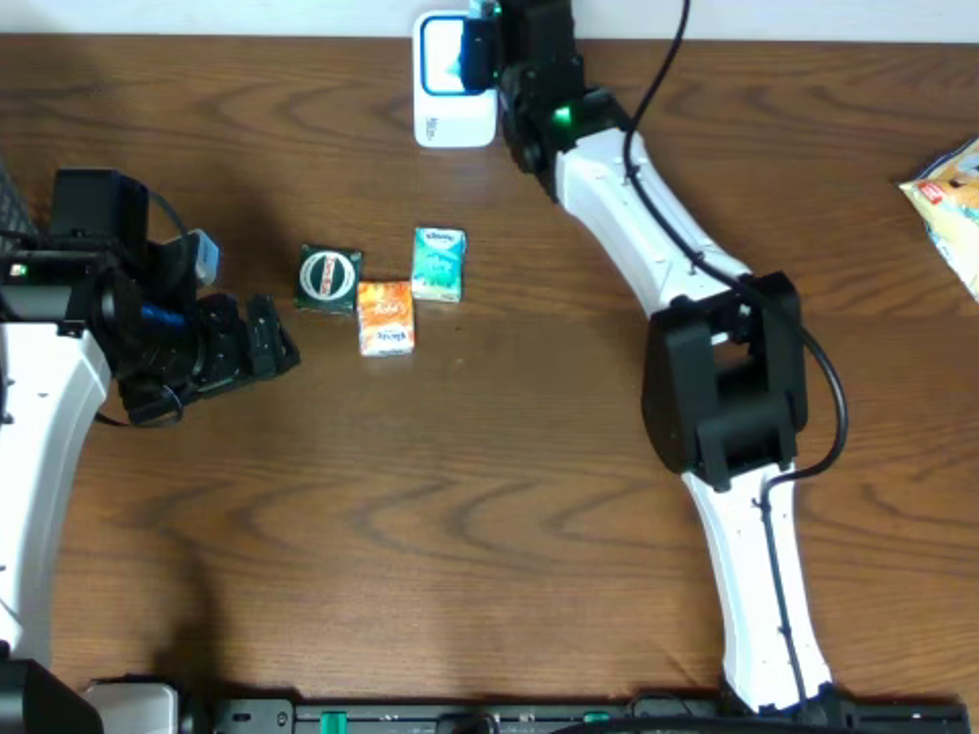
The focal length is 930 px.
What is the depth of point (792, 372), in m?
0.60
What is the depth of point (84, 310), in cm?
50.3
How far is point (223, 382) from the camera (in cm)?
67.0
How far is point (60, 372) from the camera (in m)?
0.48
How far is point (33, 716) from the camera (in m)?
0.40
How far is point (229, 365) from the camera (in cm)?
66.6
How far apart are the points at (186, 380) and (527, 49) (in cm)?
36.5
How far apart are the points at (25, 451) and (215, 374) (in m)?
0.22
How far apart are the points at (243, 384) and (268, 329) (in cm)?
4.4
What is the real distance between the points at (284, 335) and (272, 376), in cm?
6.6
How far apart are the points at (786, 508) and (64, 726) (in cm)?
46.9
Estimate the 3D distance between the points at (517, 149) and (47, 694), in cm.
51.5
